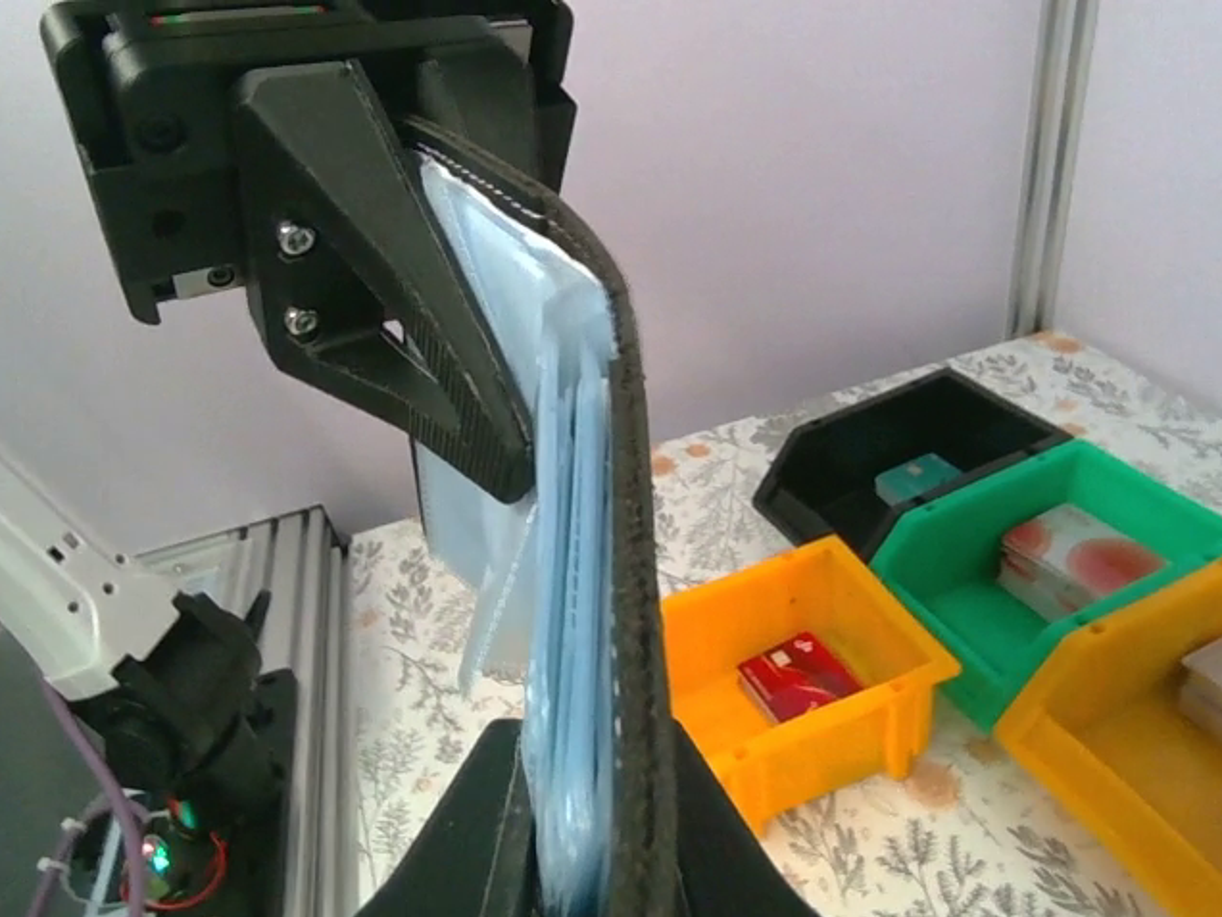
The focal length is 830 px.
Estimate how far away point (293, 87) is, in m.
0.135
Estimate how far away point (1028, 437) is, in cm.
57.6
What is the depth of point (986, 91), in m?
0.702
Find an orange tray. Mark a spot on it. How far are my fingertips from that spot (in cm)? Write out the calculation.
Where the fingertips would meet: at (594, 762), depth ≈ 9.5 cm
Orange tray: at (809, 591), depth ≈ 51.1 cm
Ahead = object depth - fingertip depth = 51.1 - 9.5 = 41.6 cm
Right of the fingertips ≈ 14.2 cm
Down from the fingertips ≈ 4.2 cm
Straight-line distance = sqrt(ahead^2 + right^2 + down^2) = sqrt(41.6^2 + 14.2^2 + 4.2^2) = 44.2 cm
